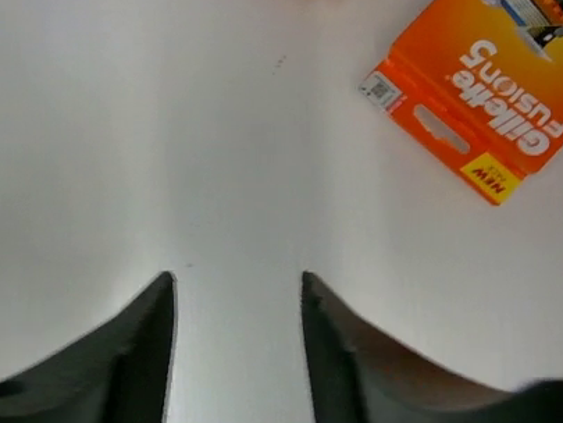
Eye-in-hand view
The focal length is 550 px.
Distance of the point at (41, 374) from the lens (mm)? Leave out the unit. 80
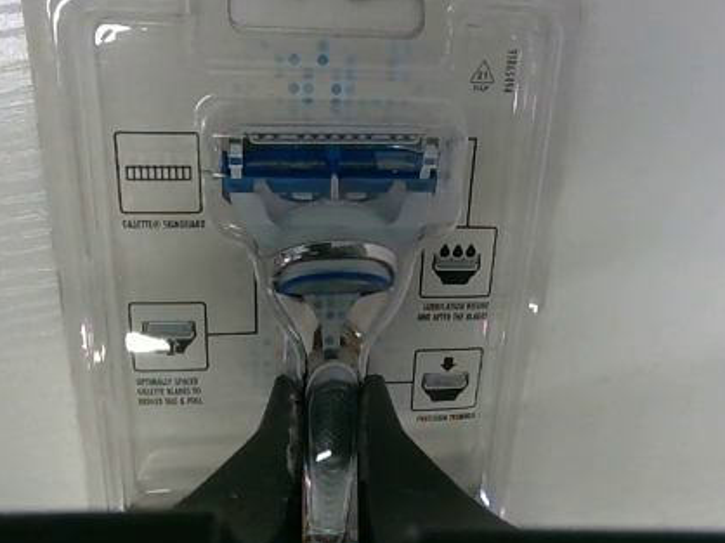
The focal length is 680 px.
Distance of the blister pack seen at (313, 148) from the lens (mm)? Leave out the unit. 128
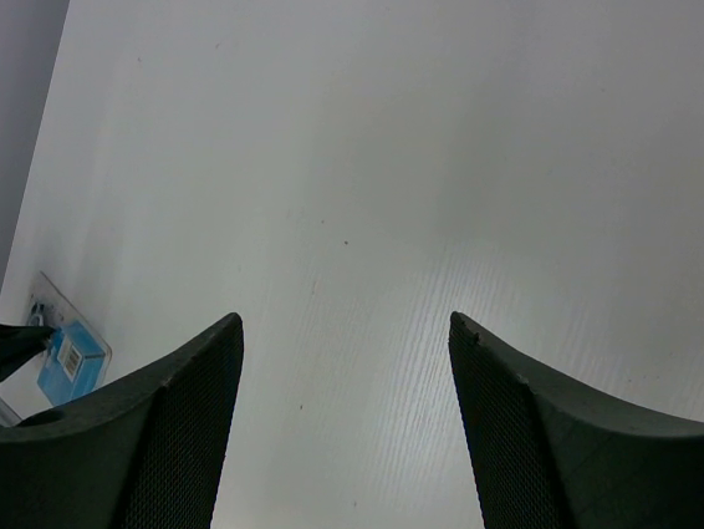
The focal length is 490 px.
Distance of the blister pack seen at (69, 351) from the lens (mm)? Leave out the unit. 559
